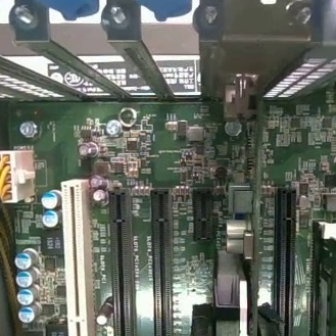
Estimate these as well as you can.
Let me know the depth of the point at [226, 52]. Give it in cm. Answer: About 10.2 centimeters
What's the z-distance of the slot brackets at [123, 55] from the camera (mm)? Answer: About 107 millimeters
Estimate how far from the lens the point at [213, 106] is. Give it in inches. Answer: About 7.8 inches
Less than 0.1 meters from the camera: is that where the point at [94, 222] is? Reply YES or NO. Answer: NO
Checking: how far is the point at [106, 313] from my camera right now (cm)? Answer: About 20.2 centimeters
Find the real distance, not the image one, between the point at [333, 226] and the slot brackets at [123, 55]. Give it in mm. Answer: About 125 millimeters
